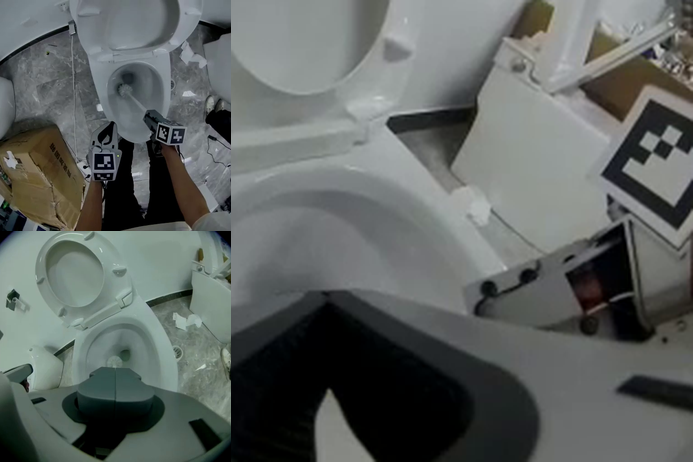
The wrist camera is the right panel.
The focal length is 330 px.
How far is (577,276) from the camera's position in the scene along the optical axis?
21.8cm

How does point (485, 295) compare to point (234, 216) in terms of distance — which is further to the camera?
point (234, 216)

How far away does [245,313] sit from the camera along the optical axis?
0.279 ft

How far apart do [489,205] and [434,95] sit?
459 millimetres

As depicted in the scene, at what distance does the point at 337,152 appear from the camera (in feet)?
1.259

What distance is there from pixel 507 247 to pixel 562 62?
0.559 m

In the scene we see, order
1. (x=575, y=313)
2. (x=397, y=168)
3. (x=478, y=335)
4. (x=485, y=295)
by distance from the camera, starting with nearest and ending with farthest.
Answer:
(x=478, y=335), (x=575, y=313), (x=485, y=295), (x=397, y=168)

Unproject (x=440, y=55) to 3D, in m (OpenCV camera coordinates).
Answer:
(-0.038, -0.586, 1.060)

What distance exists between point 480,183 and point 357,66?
2.812 ft

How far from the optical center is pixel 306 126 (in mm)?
333

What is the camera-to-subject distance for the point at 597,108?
115.9 centimetres

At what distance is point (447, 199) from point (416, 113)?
86.7 centimetres

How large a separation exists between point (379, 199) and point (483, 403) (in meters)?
0.379

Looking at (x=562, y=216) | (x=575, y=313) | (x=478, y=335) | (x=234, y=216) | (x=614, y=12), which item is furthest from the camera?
(x=614, y=12)

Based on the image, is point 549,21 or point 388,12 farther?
point 549,21

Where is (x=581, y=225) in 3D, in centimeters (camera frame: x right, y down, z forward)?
(35.3, -0.7, 106.2)

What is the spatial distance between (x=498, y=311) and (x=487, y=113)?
35.68 inches

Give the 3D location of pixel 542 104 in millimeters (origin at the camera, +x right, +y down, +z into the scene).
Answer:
(242, -340, 951)

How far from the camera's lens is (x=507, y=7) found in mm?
1126

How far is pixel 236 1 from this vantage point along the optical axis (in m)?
0.213

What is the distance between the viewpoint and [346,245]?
1.564 ft

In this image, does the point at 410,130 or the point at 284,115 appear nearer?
the point at 284,115

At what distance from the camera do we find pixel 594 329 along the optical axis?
0.225m
